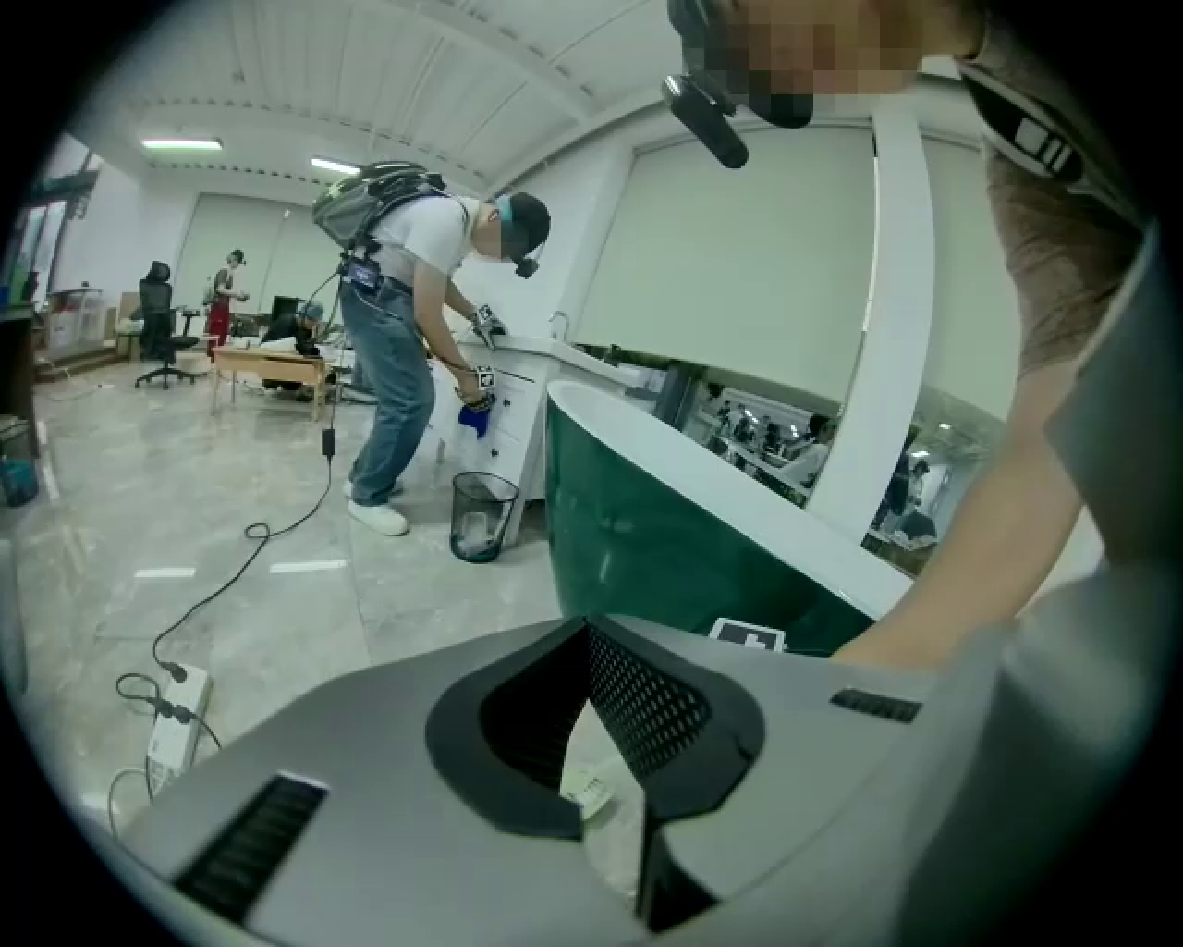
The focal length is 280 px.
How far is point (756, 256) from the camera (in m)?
0.963
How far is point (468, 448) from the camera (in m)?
1.321
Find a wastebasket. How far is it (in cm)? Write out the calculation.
Location: (481, 515)
Edges: (451, 515), (510, 520)
Size in the image = sqrt((510 - 451)^2 + (520 - 515)^2) = 59 px
Real size: about 21.0 cm
Distance = focal length * real size / size in the image = 280 * 21.0 / 59 = 99.7 cm
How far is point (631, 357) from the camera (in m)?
1.652
